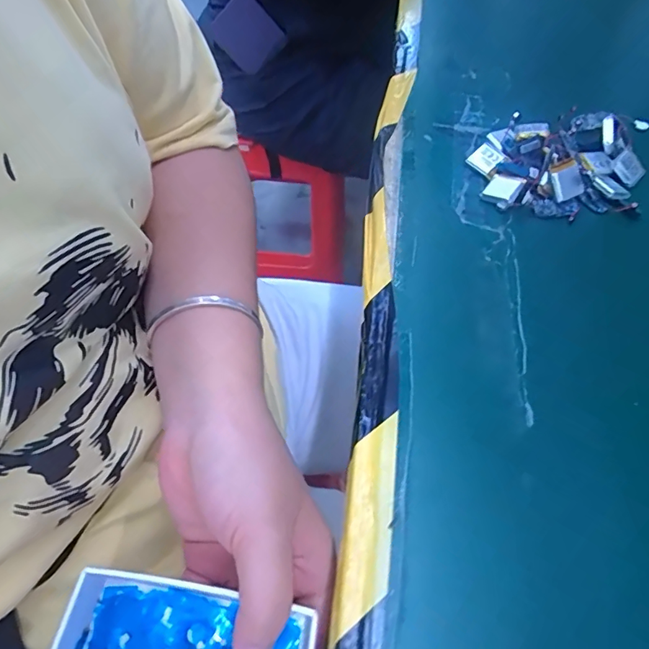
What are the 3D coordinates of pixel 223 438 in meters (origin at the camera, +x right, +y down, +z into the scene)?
(-0.043, 0.049, 0.200)

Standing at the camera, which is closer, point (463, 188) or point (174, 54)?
point (174, 54)

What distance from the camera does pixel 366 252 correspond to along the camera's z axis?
0.923ft

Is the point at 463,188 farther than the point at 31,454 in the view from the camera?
Yes

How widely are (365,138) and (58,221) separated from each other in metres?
0.580

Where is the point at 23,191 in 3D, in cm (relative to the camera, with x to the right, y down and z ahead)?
(-10.9, -4.8, 17.0)

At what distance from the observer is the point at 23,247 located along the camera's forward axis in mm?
173

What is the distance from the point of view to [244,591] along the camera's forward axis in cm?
17.9

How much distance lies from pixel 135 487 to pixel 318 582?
0.123 m

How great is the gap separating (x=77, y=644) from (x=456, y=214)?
0.294 meters

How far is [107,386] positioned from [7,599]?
10.6 cm

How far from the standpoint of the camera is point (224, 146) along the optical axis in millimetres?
300

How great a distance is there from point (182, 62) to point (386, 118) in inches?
5.82

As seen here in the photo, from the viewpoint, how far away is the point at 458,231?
11.46 inches

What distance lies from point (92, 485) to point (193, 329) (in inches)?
3.70

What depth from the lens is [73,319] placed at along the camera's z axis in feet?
0.703

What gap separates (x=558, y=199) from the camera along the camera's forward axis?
0.962 ft

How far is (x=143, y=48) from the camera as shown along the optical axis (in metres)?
0.238

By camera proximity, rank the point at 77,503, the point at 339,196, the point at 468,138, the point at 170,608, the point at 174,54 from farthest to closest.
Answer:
the point at 339,196 → the point at 468,138 → the point at 174,54 → the point at 77,503 → the point at 170,608

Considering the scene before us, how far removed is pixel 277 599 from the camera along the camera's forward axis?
17.8cm

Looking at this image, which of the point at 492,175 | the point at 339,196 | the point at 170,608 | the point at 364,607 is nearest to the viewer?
the point at 364,607

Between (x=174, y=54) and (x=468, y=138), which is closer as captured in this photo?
(x=174, y=54)

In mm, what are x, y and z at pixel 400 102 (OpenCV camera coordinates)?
(57, -168, 354)
